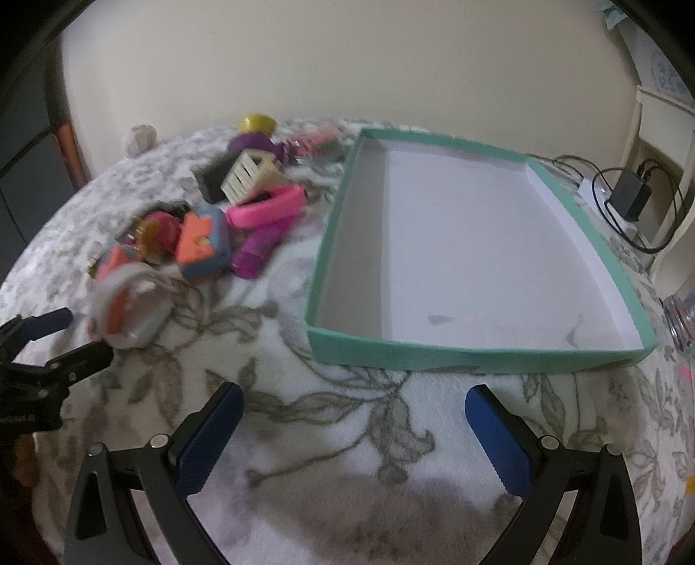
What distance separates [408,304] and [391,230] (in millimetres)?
67

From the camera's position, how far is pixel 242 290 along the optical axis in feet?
0.51

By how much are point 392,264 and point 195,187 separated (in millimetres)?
266

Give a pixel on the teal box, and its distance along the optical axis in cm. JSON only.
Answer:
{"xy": [478, 361], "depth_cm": 10.2}

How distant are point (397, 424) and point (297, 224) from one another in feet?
0.51

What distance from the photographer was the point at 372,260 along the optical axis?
0.16 meters

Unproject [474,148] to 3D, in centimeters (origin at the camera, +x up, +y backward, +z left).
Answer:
(19.6, -26.5, -15.3)

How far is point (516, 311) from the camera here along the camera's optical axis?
137mm

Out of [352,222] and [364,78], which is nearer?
[352,222]

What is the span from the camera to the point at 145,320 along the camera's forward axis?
131 millimetres

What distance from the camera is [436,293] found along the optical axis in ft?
0.48

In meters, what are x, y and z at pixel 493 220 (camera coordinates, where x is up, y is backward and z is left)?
(0.072, -0.193, -0.118)

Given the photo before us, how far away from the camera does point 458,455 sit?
3.73 inches

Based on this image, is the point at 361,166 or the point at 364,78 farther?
the point at 364,78

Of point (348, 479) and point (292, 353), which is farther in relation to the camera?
point (292, 353)

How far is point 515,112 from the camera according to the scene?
0.32 m

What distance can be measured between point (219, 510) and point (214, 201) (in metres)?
0.25

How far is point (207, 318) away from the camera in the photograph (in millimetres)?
142
